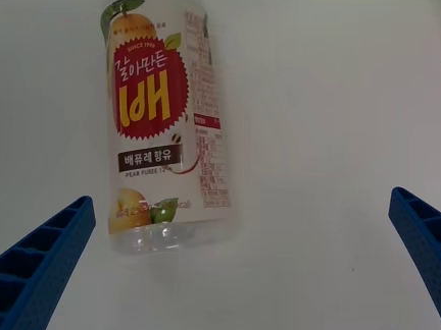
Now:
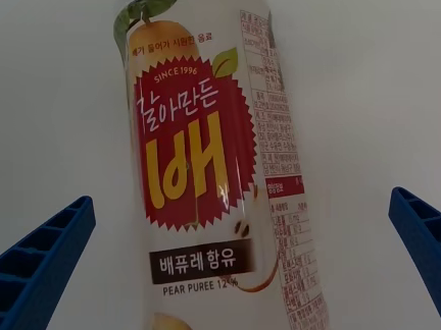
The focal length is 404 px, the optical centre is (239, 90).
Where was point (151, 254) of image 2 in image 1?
[119, 154]
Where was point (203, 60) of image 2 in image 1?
[159, 39]
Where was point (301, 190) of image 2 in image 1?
[218, 127]
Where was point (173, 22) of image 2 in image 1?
[141, 15]
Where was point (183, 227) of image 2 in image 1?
[140, 137]
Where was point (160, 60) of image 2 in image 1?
[132, 38]
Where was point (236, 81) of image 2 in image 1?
[178, 53]
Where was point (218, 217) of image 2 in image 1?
[162, 131]
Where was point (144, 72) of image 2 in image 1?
[121, 45]
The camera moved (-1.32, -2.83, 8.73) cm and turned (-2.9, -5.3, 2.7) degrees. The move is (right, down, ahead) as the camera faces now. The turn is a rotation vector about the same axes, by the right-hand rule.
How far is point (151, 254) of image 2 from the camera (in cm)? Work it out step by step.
Match in image 1: (119, 154)
Lens distortion: small
Without the rotation = (119, 154) rotated by (2.9, 5.3, -2.7) degrees = (162, 137)
Parallax in y = 137 - 254 = -117 px
Pixels from centre = 137 - 90 = 47 px
Depth = (focal length * move down - pixels from centre * move ahead) / parallax = (404 * (-2.83) - 47 * 8.73) / (-117) = (-1143.32 - 410.31) / (-117) = -1553.63 / (-117) = 13.3 cm
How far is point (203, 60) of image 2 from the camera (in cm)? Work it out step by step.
Match in image 1: (159, 39)
Lens distortion: small
Without the rotation = (159, 39) rotated by (2.9, 5.3, -2.7) degrees = (194, 22)
Parallax in y = 22 - 60 = -38 px
Pixels from centre = 22 - 90 = -68 px
Depth = (focal length * move down - pixels from centre * move ahead) / parallax = (404 * (-2.83) - (-68) * 8.73) / (-38) = (-1143.32 - (-593.64)) / (-38) = -549.68 / (-38) = 14.5 cm
